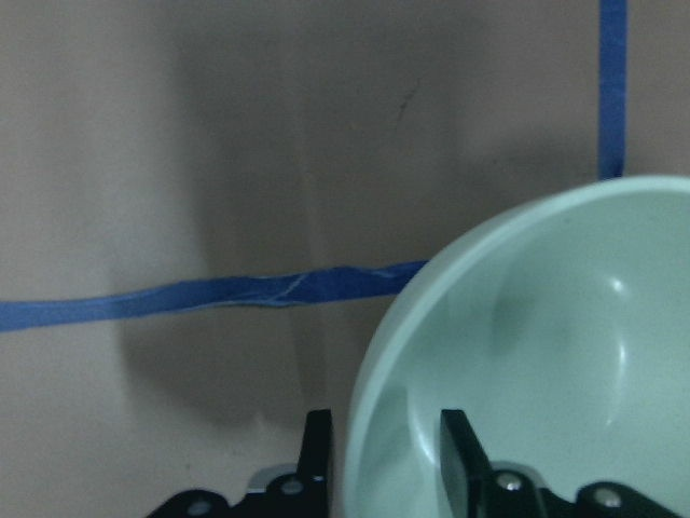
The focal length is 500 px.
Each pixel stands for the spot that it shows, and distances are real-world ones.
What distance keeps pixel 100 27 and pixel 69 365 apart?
0.313ft

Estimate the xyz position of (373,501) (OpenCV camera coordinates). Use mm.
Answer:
(7, 63, 132)

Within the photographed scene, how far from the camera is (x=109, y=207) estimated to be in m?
0.14

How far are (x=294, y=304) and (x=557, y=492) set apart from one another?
0.09 meters

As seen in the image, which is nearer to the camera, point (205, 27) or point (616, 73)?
point (205, 27)

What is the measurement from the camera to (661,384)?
159 mm

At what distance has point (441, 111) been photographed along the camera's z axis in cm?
15.3

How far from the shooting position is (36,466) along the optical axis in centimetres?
15.0

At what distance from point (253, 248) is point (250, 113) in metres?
0.04

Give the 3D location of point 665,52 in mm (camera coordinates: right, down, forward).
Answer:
(104, -68, 162)

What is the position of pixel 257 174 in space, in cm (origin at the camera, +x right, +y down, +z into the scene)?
(-2.7, -2.5, 14.7)

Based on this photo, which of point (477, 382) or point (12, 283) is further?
point (477, 382)

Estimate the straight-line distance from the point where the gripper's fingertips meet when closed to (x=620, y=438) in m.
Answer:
0.08

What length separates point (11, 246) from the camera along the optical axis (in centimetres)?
13.9

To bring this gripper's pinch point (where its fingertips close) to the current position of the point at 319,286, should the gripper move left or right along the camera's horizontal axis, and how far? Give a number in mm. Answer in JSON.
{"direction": "left", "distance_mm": 21}

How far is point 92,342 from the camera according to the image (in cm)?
14.7

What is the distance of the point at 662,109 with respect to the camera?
0.17 metres

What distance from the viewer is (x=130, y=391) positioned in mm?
151

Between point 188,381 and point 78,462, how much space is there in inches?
1.63

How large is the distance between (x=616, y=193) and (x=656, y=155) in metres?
0.06

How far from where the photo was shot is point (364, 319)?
6.26 inches

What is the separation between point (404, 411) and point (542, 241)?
6.6 centimetres

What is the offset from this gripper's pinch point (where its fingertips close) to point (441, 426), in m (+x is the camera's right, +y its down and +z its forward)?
(0.015, -0.010, -0.016)

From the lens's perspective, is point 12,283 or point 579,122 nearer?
point 12,283
